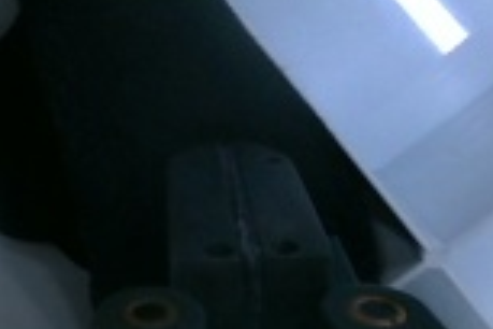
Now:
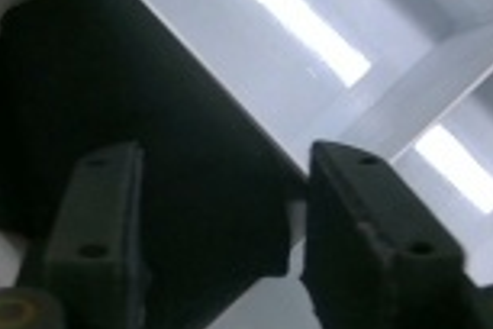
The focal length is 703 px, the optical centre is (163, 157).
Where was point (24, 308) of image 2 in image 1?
on the gripper
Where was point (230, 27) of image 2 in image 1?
out of view
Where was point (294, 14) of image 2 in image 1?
out of view
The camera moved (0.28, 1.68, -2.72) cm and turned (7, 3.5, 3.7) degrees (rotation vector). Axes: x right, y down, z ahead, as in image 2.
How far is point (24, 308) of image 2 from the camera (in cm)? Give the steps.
Same point in image 1: it moves with the camera, so can't triangulate
Depth by eye ≈ 7.1 cm
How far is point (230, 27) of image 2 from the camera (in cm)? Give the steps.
Same point in image 1: out of view, so can't triangulate
Depth by eye ≈ 18.8 cm
